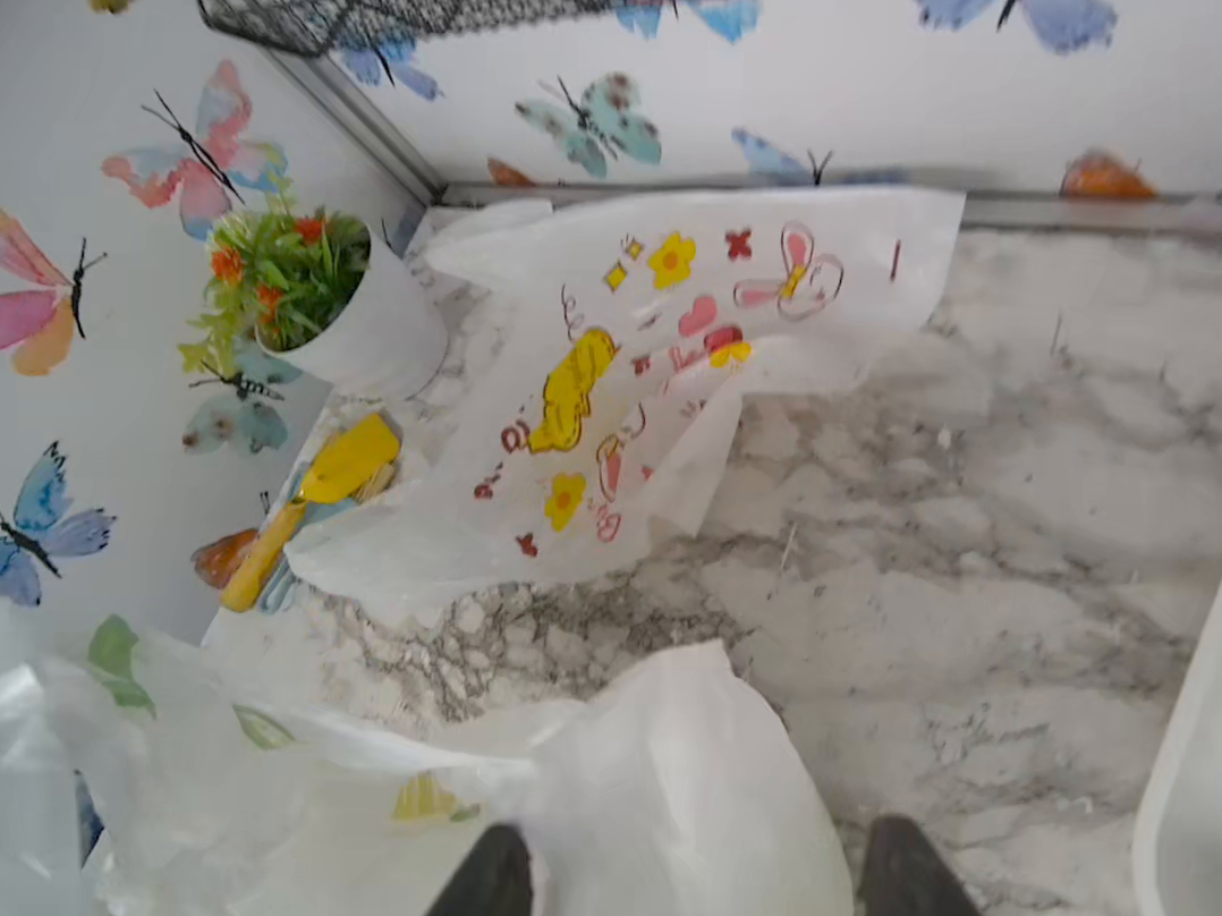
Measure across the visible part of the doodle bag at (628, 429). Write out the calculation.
Physical span ≈ 26.7 cm
Edges: (617, 200), (635, 561)
Apparent span = √((635 - 617)² + (561 - 200)²) = 361 px
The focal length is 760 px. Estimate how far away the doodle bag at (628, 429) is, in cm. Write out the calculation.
Depth = focal length · physical span / apparent span = 760 · 26.7 / 361 = 56.2 cm
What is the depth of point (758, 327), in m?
0.491
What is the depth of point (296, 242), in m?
0.564
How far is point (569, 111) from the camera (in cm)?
65.4
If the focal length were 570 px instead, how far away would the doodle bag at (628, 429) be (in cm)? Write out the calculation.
Depth = focal length · physical span / apparent span = 570 · 26.7 / 361 = 42.2 cm
